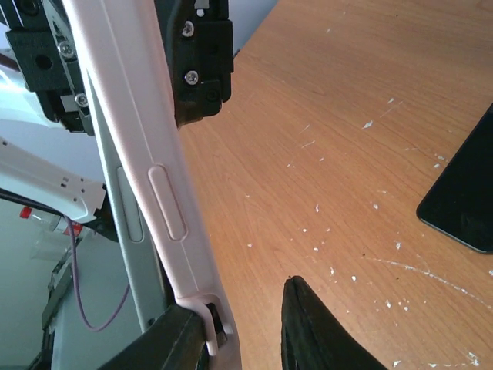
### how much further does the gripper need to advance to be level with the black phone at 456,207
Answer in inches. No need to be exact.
About 6 in along the axis.

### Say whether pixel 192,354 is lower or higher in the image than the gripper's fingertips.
Pixel 192,354 is lower in the image.

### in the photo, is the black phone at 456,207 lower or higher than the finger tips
In the photo, the black phone at 456,207 appears higher than the finger tips.

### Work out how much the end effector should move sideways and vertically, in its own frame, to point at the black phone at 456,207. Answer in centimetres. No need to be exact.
Go 18 cm to the right and 7 cm down.

